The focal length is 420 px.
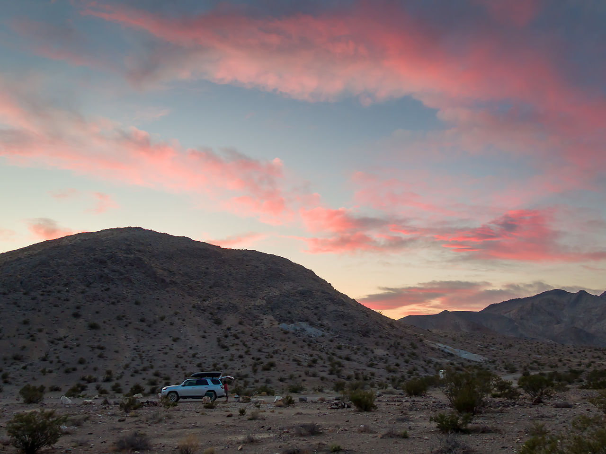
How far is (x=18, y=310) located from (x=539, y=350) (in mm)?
82389

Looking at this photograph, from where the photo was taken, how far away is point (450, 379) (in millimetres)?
20052

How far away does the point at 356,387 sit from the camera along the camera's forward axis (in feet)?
111

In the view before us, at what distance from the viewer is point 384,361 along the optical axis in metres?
53.9

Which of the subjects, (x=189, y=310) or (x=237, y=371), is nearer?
(x=237, y=371)

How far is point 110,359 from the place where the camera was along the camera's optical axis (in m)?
43.7

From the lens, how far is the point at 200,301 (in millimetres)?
64726

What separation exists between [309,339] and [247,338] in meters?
8.78

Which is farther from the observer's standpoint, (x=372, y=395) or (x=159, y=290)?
(x=159, y=290)

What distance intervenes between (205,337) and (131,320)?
937 cm

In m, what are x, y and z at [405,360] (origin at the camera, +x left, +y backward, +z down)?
(-13.54, -55.34, 17.79)

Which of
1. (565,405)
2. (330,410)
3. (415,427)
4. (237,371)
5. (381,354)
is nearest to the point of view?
(415,427)

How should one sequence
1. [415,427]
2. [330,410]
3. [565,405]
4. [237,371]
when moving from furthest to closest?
1. [237,371]
2. [330,410]
3. [565,405]
4. [415,427]

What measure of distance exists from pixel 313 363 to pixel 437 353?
23793 millimetres

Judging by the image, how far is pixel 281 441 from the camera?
46.8 ft

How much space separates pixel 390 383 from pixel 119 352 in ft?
94.6

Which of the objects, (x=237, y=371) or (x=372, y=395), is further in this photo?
(x=237, y=371)

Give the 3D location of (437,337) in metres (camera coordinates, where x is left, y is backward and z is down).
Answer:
(-24.99, -77.53, 20.74)

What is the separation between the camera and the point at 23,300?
52032mm

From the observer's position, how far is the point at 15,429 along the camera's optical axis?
13080 mm

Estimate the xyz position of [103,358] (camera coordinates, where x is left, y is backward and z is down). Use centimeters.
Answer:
(2057, -4362, 1365)

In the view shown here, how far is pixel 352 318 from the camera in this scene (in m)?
68.8

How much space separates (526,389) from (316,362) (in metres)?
30.7
